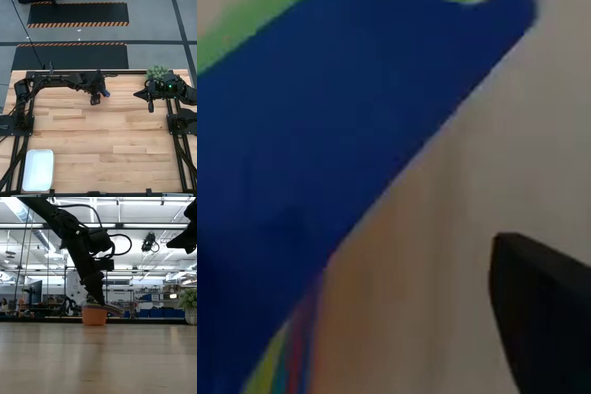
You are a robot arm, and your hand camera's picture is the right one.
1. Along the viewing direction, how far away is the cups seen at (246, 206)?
10.0 cm
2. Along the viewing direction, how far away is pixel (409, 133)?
10.4 cm
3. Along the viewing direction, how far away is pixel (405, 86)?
10.4 cm
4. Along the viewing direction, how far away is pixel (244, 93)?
10.1 cm
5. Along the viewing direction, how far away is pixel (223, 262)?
9.9 cm
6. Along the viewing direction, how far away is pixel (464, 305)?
17.4 cm
